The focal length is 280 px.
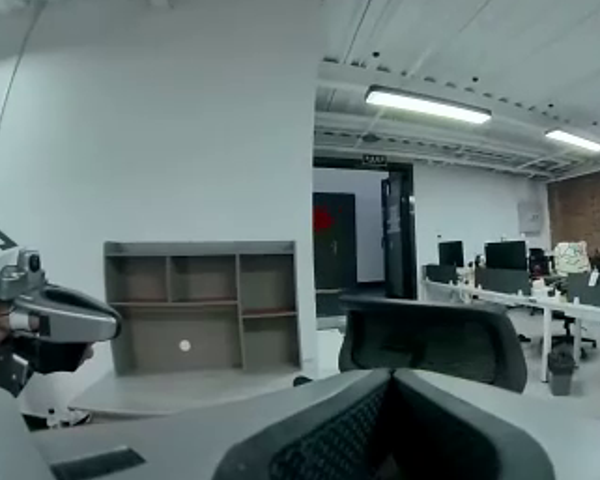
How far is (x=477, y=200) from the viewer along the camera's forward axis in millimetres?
4175

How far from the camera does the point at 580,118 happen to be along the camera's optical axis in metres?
2.30

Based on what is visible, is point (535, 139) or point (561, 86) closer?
point (561, 86)

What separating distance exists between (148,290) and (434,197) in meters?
4.10

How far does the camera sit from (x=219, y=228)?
4.746 feet

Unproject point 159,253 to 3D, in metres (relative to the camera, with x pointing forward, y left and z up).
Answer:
(1.332, 0.654, -0.061)

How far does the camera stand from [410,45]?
1.93 m

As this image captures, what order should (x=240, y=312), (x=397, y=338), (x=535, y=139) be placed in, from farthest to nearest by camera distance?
1. (x=535, y=139)
2. (x=240, y=312)
3. (x=397, y=338)

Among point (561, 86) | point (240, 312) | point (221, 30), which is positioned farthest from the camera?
point (561, 86)

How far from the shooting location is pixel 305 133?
150.3 cm

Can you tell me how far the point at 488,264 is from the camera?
2.65 metres

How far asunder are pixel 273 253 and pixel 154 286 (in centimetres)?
61.6

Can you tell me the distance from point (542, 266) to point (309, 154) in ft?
11.62

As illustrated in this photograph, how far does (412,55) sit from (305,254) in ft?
6.57

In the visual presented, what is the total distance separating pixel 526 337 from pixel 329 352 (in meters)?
2.78

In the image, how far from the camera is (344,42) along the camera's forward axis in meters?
2.02

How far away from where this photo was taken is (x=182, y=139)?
145.7cm

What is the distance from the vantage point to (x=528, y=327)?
3.09m

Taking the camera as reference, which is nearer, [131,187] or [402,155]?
[131,187]

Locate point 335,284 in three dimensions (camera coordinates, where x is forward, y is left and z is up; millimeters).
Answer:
(4780, -583, -765)

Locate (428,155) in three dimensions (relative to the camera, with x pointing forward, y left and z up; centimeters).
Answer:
(390.6, -192.5, 131.9)

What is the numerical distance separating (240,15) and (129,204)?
4.099 feet

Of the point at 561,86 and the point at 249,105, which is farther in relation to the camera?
the point at 561,86
